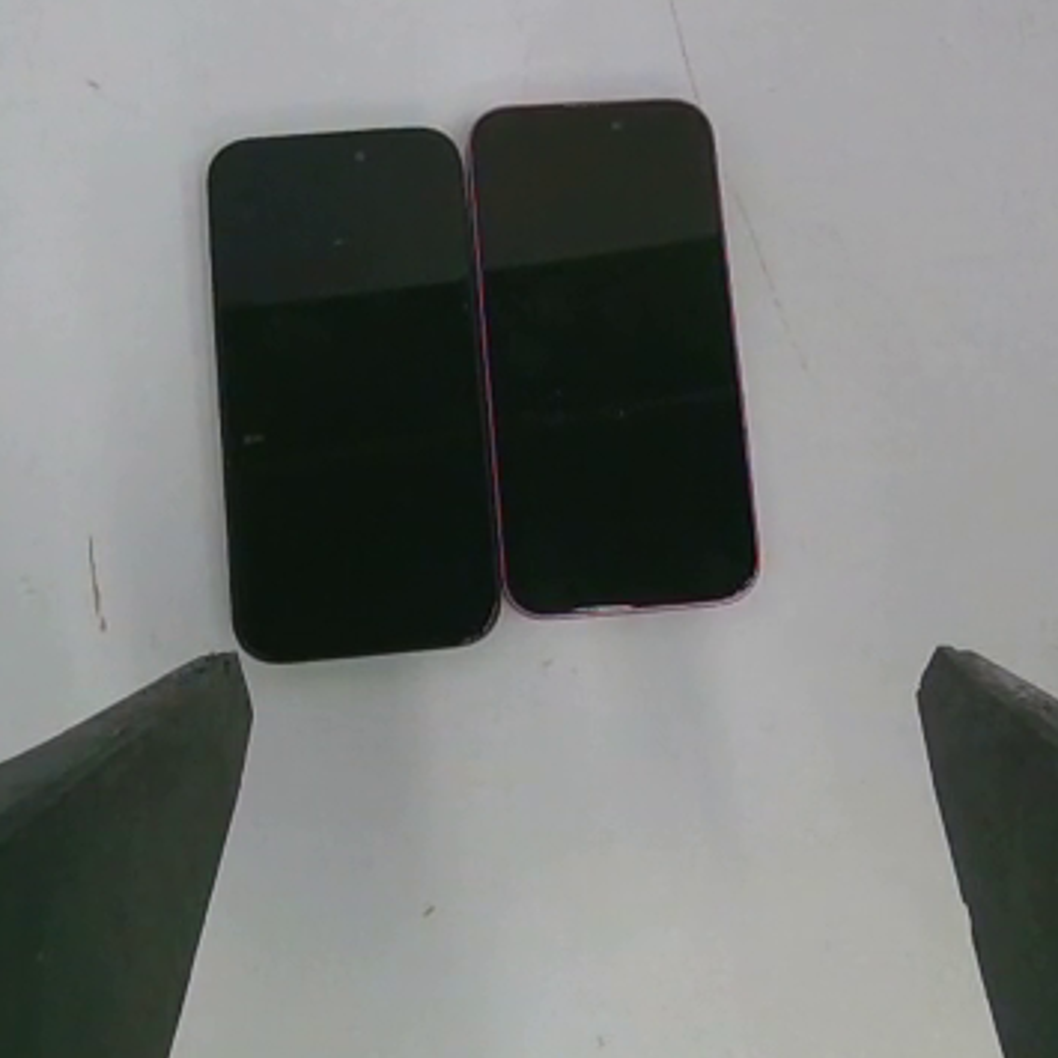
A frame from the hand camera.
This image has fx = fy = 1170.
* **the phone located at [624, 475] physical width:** 7 cm
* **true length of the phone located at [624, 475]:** 15 cm
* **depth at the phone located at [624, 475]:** 33 cm
